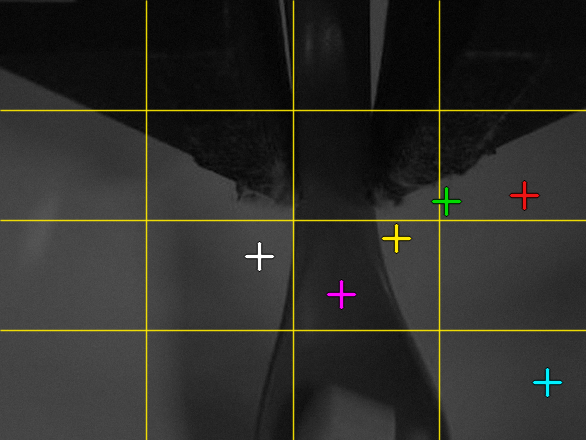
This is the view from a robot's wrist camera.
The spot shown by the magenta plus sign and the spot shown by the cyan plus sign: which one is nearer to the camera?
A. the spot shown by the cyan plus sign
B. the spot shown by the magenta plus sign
B
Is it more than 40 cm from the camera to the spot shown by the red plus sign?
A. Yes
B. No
B
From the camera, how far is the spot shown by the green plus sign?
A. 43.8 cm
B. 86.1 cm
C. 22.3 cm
C
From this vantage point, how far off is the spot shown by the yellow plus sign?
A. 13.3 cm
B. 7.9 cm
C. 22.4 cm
C
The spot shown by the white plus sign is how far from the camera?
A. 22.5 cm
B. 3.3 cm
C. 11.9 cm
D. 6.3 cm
A
